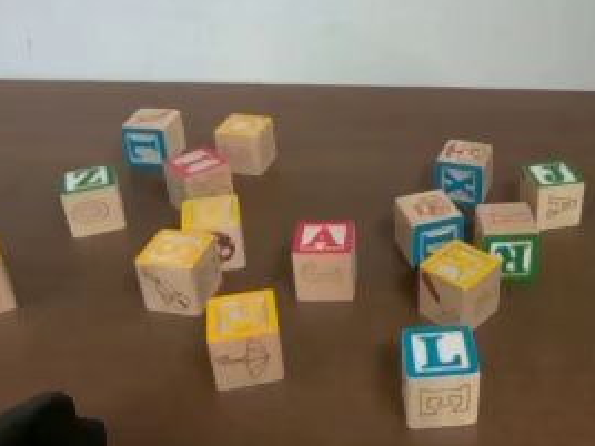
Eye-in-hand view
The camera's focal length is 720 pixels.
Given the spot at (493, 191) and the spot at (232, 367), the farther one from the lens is the spot at (493, 191).
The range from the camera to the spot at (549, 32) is 57.4 cm.
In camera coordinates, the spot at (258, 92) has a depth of 63.4 cm.
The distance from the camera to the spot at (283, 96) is 62.1 cm.
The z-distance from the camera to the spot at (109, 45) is 65.8 cm.
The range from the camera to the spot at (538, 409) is 30.8 cm.
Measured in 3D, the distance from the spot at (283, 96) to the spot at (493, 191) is 22.8 cm.
